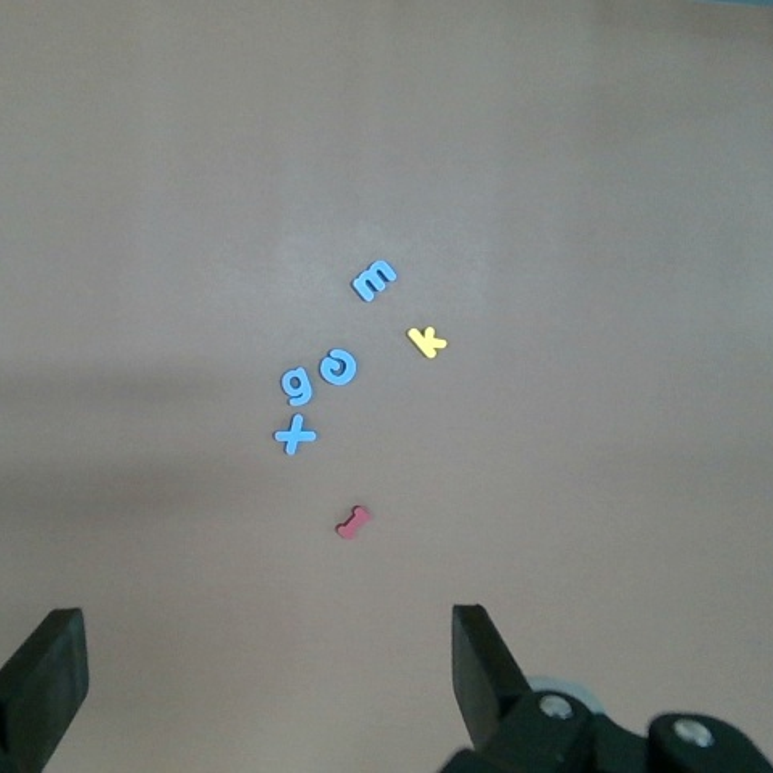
| the blue cross-shaped letter approach-axis distance ahead of gripper | 406 mm |
